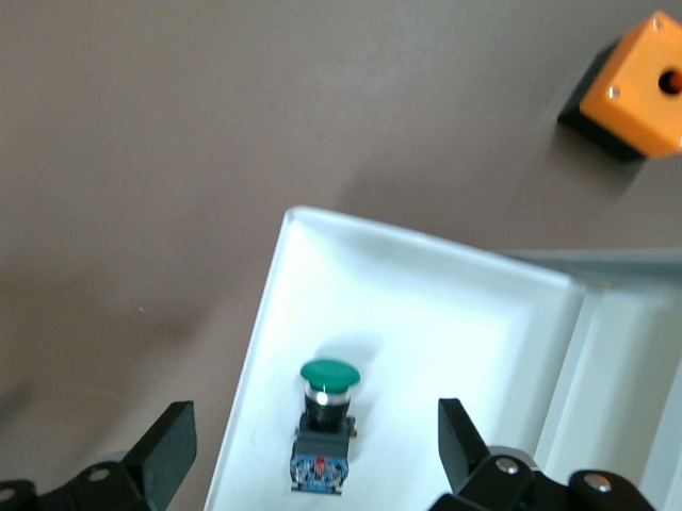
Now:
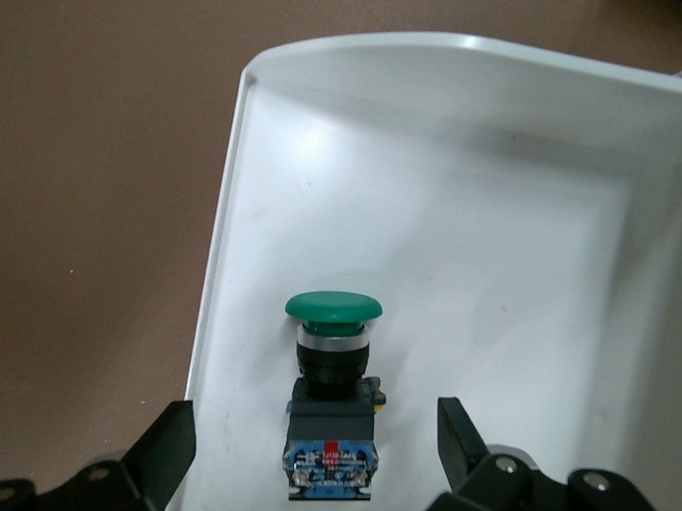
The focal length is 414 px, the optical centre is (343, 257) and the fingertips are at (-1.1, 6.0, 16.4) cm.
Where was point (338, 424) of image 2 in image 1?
[325, 446]
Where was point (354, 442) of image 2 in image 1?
[334, 458]
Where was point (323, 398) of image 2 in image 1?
[318, 430]
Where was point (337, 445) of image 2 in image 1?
[324, 459]
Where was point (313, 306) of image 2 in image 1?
[317, 373]
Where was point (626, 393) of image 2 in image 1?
[518, 441]
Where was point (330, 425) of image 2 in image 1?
[321, 446]
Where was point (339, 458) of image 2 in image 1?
[324, 467]
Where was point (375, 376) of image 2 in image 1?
[352, 417]
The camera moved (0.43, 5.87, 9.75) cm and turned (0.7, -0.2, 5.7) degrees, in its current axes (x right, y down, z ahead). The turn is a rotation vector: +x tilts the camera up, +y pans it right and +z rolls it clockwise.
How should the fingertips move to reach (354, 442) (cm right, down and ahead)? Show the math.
In image 1: (334, 458)
Lens distortion: small, but the point shifts too little to triangulate reliably
Depth by eye ~ 15.6 cm
Right of the camera = (x - centre x) * depth / focal length = (354 - 343) * 15.6 / 414 = 0.4 cm
Down from the camera = (y - centre y) * depth / focal length = (442 - 257) * 15.6 / 414 = 7.0 cm
From the fingertips = (right, down, depth) - fingertips = (0.4, 7.0, 15.6) - (-1.1, 6.0, 16.4) = (1.5, 1.0, -0.8) cm
Would the fingertips close on that exact spot? yes
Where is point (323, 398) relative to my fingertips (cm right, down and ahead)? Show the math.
In image 1: (318, 430)
Lens distortion: small
With the camera's turn undone = (318, 430) rotated by (-0.7, 0.2, -5.7) degrees = (337, 438)
Shift in y = 438 - 398 = 40 px
Pixels from centre = 438 - 257 = 181 px
Depth = (focal length * move down - pixels from centre * move ahead) / shift = (414 * 5.87 - 181 * 9.75) / 40 = (2430.18 - 1764.75) / 40 = 665.43 / 40 = 16.6 cm
Right of the camera = (x - centre x) * depth / focal length = (323 - 343) * 16.6 / 414 = -0.8 cm
Down from the camera = (y - centre y) * depth / focal length = (398 - 257) * 16.6 / 414 = 5.7 cm
From the fingertips = (right, down, depth) - fingertips = (-0.8, 5.7, 16.6) - (-1.1, 6.0, 16.4) = (0.3, -0.3, 0.2) cm
Would the fingertips close on that exact spot? yes
